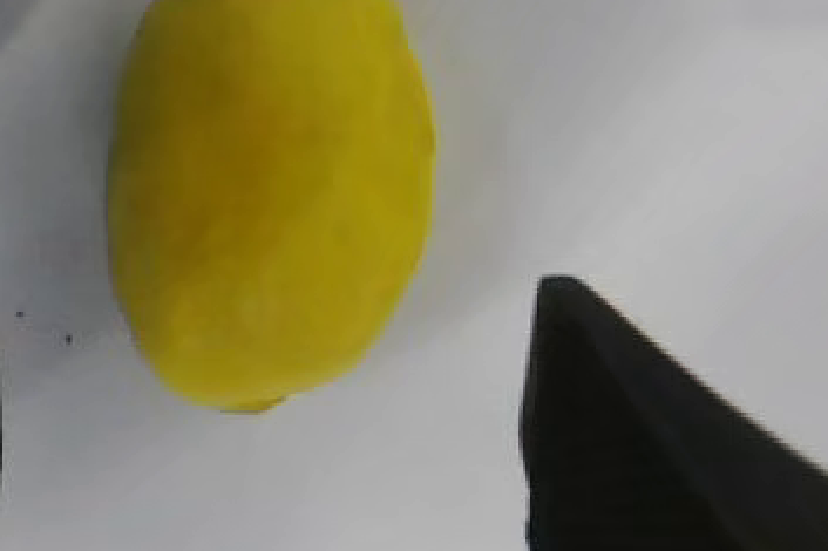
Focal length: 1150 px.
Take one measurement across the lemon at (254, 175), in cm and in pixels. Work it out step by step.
True span ~ 5.1 cm
Edge pixels: (108, 170), (434, 183)
Span in the image = sqrt((434 - 108)**2 + (183 - 170)**2) = 326 px
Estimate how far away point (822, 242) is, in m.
0.208
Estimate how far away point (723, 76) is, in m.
0.204
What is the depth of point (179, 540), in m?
0.231
